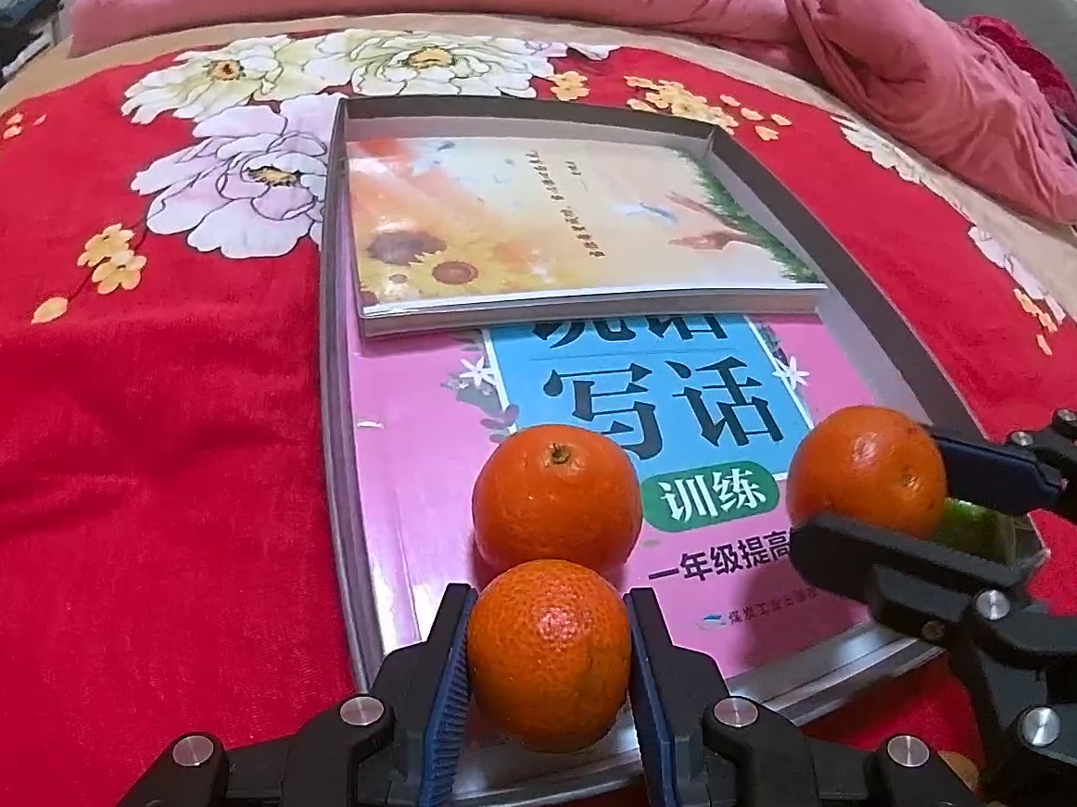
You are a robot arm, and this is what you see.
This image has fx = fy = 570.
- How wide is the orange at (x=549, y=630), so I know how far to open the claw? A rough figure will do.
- 3 cm
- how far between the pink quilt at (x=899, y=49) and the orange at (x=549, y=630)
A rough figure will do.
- 70 cm
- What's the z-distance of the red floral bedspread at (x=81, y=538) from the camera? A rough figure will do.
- 13 cm
